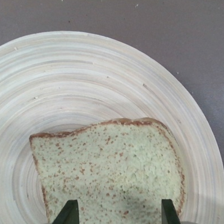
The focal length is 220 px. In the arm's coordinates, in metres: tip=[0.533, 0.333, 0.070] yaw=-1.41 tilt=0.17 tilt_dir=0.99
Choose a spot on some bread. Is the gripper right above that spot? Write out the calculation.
Bread: at (110, 169)
Where the gripper would land: (126, 195)
Gap right in the image ~ -0.014 m
Gap up in the image ~ 0.024 m
Image right, in the arm's axes = (cos(yaw), sin(yaw)) = (cos(-1.41), sin(-1.41)) = (0.160, -0.987)
Image up, in the arm's axes = (-sin(yaw), cos(yaw)) = (0.987, 0.160)
Move = gap right * image right + gap up * image up = -0.014 * (0.160, -0.987) + 0.024 * (0.987, 0.160) = (0.021, 0.018) m
New position = tip + move = (0.533, 0.333) + (0.021, 0.018) = (0.554, 0.351) m
Distance to move = sqrt(0.021**2 + 0.018**2) = 0.028 m
Lined up (within 0.02 m)? 0.028 >= 0.02, so no
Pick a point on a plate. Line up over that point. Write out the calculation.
Plate: at (15, 95)
Where the gripper would land: (126, 195)
Gap right in the image ~ -0.107 m
Gap up in the image ~ 0.094 m
Image right, in the arm's axes = (cos(yaw), sin(yaw)) = (cos(-1.41), sin(-1.41)) = (0.160, -0.987)
Image up, in the arm's axes = (-sin(yaw), cos(yaw)) = (0.987, 0.160)
Move = gap right * image right + gap up * image up = -0.107 * (0.160, -0.987) + 0.094 * (0.987, 0.160) = (0.076, 0.121) m
New position = tip + move = (0.533, 0.333) + (0.076, 0.121) = (0.609, 0.454) m
Distance to move = sqrt(0.076**2 + 0.121**2) = 0.143 m
Lined up to begin with (within 0.02 m)? 0.143 >= 0.02, so no
